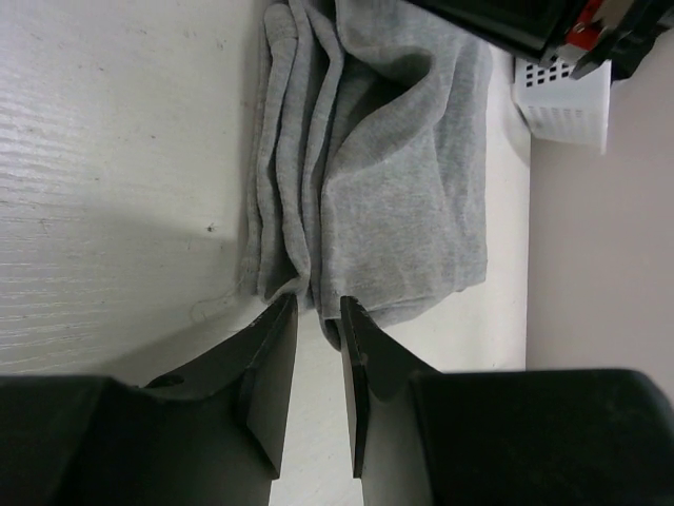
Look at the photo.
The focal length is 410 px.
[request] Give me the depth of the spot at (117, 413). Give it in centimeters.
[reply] approximately 3.8 cm
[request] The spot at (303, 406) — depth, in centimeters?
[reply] approximately 18.4 cm
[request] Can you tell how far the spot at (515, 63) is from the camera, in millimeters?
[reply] approximately 523 mm
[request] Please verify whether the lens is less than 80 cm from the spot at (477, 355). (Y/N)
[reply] Y
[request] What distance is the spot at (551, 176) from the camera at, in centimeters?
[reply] approximately 68.7 cm
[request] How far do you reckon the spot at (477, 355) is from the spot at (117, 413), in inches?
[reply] approximately 17.1 in
